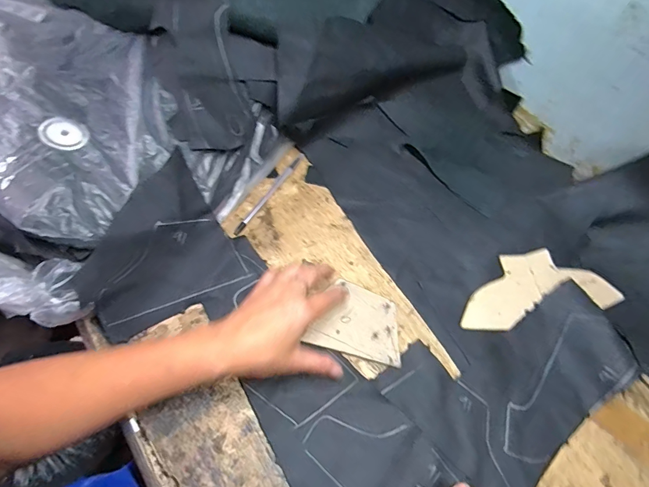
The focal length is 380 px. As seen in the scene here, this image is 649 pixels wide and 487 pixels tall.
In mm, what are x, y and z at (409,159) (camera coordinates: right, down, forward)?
(111, -111, 518)

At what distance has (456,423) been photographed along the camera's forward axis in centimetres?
37.8

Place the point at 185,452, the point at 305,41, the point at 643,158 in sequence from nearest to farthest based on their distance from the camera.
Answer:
1. the point at 185,452
2. the point at 305,41
3. the point at 643,158

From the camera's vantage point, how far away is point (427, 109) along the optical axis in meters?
0.54

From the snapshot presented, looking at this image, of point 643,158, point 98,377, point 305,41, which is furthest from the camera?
point 643,158

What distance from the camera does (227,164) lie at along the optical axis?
0.43 m

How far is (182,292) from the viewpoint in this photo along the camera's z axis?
0.39 meters

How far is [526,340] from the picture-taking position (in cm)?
42.9

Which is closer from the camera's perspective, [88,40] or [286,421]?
[286,421]

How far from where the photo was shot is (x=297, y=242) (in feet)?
1.48

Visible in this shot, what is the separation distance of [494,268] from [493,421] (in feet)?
0.54

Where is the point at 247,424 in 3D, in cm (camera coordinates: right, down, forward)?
(-7.1, 16.6, 34.9)

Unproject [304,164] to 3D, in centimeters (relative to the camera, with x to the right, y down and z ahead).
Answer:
(-2.7, -10.4, 50.6)

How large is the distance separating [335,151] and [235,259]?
0.685 ft

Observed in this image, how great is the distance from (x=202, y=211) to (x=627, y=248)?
0.49 metres

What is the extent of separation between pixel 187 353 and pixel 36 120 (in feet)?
0.84

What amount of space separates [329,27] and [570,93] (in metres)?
0.33

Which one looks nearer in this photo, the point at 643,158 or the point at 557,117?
the point at 643,158

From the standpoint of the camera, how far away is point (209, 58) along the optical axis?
1.329 feet

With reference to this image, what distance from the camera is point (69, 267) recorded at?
0.33 meters

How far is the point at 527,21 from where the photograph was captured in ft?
1.71

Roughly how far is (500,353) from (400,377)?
0.377ft

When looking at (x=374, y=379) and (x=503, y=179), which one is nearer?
(x=374, y=379)
